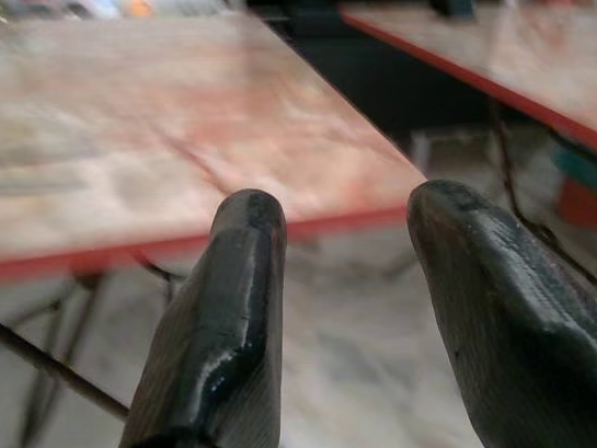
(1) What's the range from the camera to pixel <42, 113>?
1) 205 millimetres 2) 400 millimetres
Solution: 2)
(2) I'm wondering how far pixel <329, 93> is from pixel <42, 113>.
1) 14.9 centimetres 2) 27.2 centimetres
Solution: 2)
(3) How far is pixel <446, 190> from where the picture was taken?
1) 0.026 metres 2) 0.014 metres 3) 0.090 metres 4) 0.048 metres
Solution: 3)
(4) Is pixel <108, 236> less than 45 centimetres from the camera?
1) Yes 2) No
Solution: 1)
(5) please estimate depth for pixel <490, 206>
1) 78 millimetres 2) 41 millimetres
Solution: 1)
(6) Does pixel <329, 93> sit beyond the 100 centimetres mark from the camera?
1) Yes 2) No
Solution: 2)
